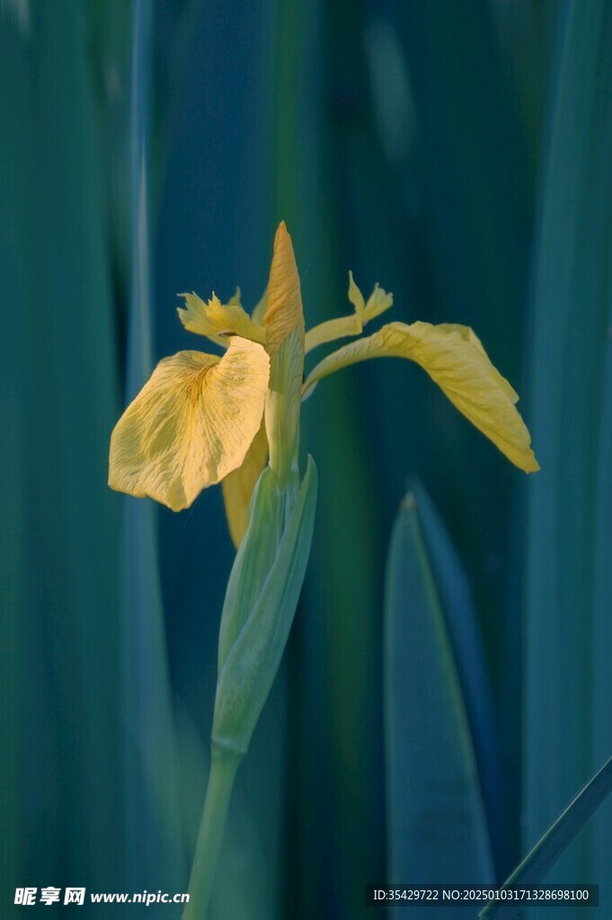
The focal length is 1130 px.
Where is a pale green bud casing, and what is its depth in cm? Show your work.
Position in the image: (261, 605)
Edges: (228, 749), (308, 459)
Span in the image = √((308 - 228)² + (749 - 459)²) = 301 px
True span ≈ 6.1 cm
Distance = focal length · true span / span in the image = 1130 · 6.1 / 301 = 22.9 cm
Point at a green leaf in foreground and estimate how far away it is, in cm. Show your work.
Position in the image: (425, 729)
Edges: (407, 498), (444, 917)
Span in the image = √((444 - 407)² + (917 - 498)²) = 421 px
True span ≈ 9.7 cm
Distance = focal length · true span / span in the image = 1130 · 9.7 / 421 = 26.0 cm
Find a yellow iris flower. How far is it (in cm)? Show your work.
Position in the image: (263, 408)
Edges: (116, 426), (481, 349)
Span in the image = √((481 - 116)² + (426 - 349)²) = 373 px
True span ≈ 7.6 cm
Distance = focal length · true span / span in the image = 1130 · 7.6 / 373 = 23.0 cm
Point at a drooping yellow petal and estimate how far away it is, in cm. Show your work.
Position in the image: (450, 375)
Edges: (359, 339), (529, 436)
Span in the image = √((529 - 359)² + (436 - 339)²) = 196 px
True span ≈ 4.0 cm
Distance = focal length · true span / span in the image = 1130 · 4.0 / 196 = 23.1 cm
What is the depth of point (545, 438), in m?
0.26
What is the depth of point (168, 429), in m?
0.21
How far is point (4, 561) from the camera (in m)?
0.27
